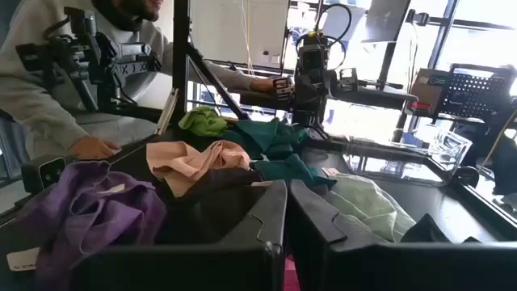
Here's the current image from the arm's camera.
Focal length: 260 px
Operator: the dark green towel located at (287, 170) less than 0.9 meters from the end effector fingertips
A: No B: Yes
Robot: B: Yes
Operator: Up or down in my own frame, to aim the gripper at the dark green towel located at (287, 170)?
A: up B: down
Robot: B: down
